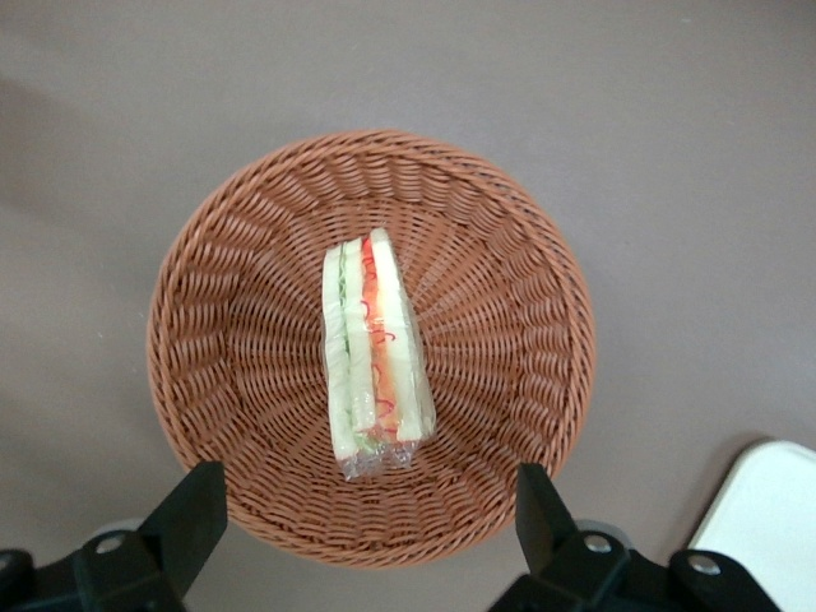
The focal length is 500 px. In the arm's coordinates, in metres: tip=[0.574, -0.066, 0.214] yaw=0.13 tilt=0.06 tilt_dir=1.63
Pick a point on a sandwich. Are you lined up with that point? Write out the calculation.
Sandwich: at (372, 356)
Spot straight below the gripper: (386, 392)
Gap right in the image ≈ -0.008 m
Gap up in the image ≈ 0.016 m
Image right, in the arm's axes = (cos(yaw), sin(yaw)) = (cos(0.13), sin(0.13)) = (0.992, 0.130)
Image up, in the arm's axes = (-sin(yaw), cos(yaw)) = (-0.130, 0.992)
Move = gap right × image right + gap up × image up = -0.008 × (0.992, 0.130) + 0.016 × (-0.130, 0.992) = (-0.010, 0.015) m
Target = tip + move = (0.574, -0.066) + (-0.010, 0.015) = (0.564, -0.051) m
Distance to move = √((-0.010)² + 0.015²) = 0.018 m
Lined up (within 0.02 m)? 0.018 < 0.02, so yes
